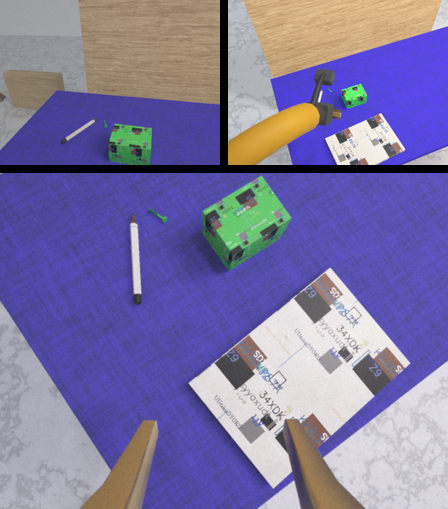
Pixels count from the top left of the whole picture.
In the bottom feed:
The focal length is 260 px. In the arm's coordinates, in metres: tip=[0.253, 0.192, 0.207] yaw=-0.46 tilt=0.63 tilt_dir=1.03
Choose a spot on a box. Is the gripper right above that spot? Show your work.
Box: at (244, 223)
Where the gripper would land if lowered straight down: (210, 385)
Error right in the image ~ 0.041 m
Error up in the image ~ 0.195 m
Image right, in the arm's axes = (cos(yaw), sin(yaw)) = (cos(-0.46), sin(-0.46)) = (0.896, -0.444)
Image up, in the arm's axes = (-sin(yaw), cos(yaw)) = (0.444, 0.896)
Move = error right * image right + error up * image up = 0.041 * (0.896, -0.444) + 0.195 * (0.444, 0.896) = (0.123, 0.157) m
Goal = tip + move = (0.253, 0.192) + (0.123, 0.157) = (0.376, 0.349) m
Distance to move = sqrt(0.123**2 + 0.157**2) = 0.199 m
Lined up (within 0.02 m)? 0.199 >= 0.02, so no
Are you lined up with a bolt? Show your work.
Bolt: at (162, 218)
Where the gripper would land if lowered straight down: (210, 385)
Error right in the image ~ -0.066 m
Error up in the image ~ 0.227 m
Image right, in the arm's axes = (cos(yaw), sin(yaw)) = (cos(-0.46), sin(-0.46)) = (0.896, -0.444)
Image up, in the arm's axes = (-sin(yaw), cos(yaw)) = (0.444, 0.896)
Move = error right * image right + error up * image up = -0.066 * (0.896, -0.444) + 0.227 * (0.444, 0.896) = (0.042, 0.233) m
Goal = tip + move = (0.253, 0.192) + (0.042, 0.233) = (0.295, 0.425) m
Distance to move = sqrt(0.042**2 + 0.233**2) = 0.237 m
Lined up (within 0.02 m)? 0.237 >= 0.02, so no
